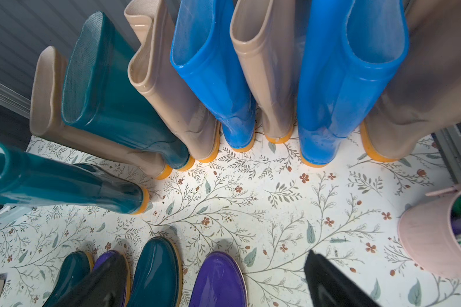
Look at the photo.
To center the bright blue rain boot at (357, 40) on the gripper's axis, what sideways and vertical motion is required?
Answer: Right by 4.0 in / up by 3.6 in
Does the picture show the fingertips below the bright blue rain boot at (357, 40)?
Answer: Yes
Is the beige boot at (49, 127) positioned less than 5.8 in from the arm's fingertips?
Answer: No
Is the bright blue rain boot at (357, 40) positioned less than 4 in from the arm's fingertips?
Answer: No
